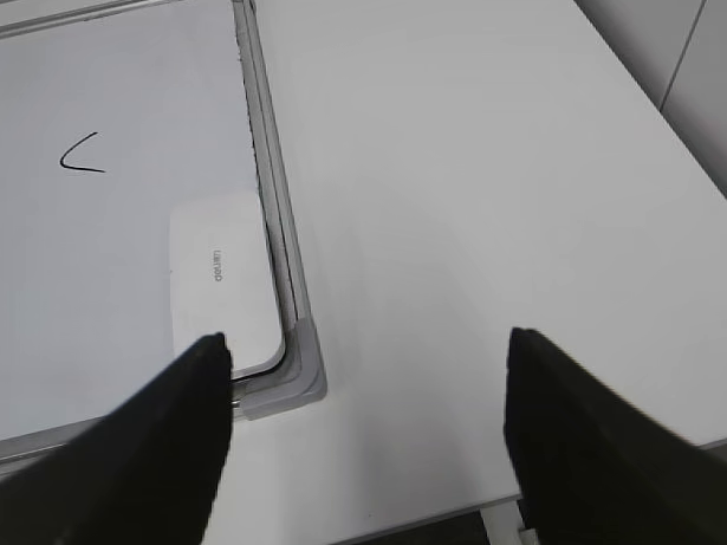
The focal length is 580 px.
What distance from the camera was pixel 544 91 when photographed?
0.450 m

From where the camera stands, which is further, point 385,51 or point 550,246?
point 385,51

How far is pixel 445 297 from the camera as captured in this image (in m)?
0.364

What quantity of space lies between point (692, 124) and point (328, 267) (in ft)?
0.941

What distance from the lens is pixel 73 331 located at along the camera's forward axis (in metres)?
0.373

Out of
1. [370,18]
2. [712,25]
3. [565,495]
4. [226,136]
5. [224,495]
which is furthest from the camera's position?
[370,18]

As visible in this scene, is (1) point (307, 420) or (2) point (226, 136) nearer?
(1) point (307, 420)

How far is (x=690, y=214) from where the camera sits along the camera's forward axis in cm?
37.6

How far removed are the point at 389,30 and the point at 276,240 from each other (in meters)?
0.245

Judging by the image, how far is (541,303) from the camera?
0.354 metres

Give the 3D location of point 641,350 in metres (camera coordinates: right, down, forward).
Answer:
(0.158, 0.044, 0.332)

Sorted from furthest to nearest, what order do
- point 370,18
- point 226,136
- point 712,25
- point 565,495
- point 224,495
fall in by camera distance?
point 370,18 → point 226,136 → point 712,25 → point 224,495 → point 565,495

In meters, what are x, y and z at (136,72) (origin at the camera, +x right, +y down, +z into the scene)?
(-0.199, -0.176, 0.510)

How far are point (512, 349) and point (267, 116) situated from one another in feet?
1.258

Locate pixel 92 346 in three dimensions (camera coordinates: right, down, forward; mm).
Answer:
(-167, 46, 365)

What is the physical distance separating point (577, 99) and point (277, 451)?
0.334 metres

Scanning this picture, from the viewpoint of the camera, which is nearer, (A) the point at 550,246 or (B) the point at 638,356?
(B) the point at 638,356

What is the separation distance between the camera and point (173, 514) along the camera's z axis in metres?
0.088

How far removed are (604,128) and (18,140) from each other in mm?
463

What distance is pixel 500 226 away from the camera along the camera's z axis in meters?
0.387

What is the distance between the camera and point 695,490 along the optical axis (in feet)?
0.226

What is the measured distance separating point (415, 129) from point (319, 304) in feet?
0.539

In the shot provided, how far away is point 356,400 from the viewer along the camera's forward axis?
33.4 cm
